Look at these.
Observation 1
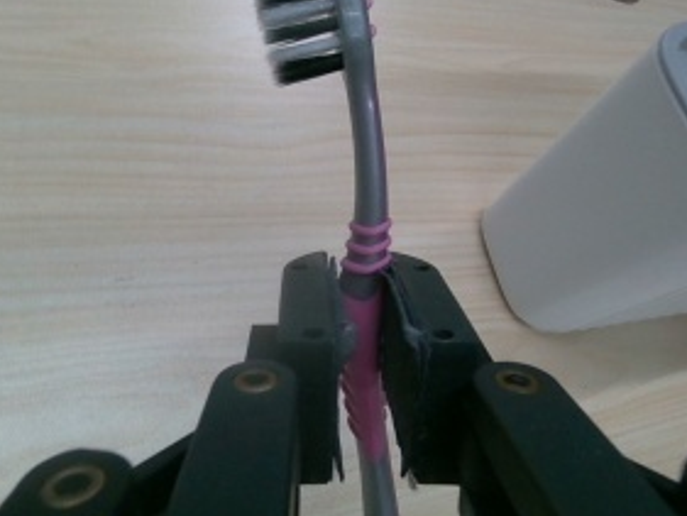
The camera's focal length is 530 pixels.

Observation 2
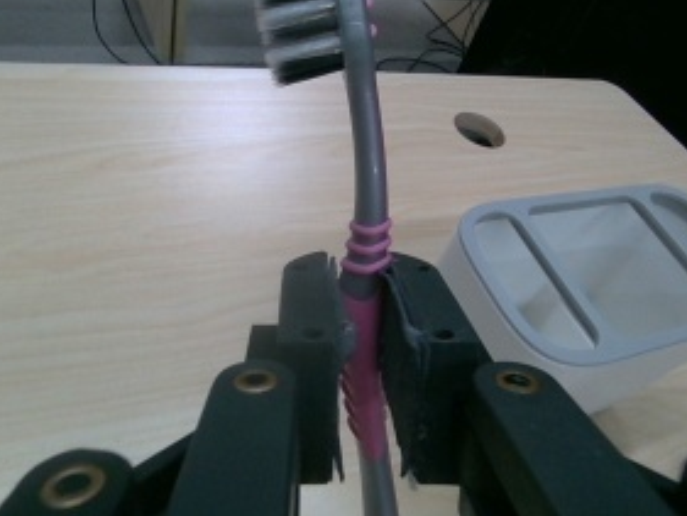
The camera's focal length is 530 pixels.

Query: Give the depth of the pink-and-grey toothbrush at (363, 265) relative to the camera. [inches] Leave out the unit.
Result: 3.8
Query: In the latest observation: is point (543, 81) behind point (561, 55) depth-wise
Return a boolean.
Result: False
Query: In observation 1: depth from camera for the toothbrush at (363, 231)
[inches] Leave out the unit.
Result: 3.8
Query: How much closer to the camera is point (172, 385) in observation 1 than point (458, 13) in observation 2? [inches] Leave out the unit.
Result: 72.7
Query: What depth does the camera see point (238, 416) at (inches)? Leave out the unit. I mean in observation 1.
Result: 2.5
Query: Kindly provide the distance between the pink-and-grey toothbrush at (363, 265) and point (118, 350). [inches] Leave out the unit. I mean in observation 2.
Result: 7.9
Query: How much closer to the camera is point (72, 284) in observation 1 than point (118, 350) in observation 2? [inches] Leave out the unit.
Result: 2.6
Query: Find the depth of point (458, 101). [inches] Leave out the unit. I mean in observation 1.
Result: 11.7
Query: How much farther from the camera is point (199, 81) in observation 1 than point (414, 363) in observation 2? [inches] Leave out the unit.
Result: 6.5
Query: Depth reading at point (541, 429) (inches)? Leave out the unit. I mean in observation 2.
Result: 2.5
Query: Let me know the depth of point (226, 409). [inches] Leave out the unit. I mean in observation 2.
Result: 2.5
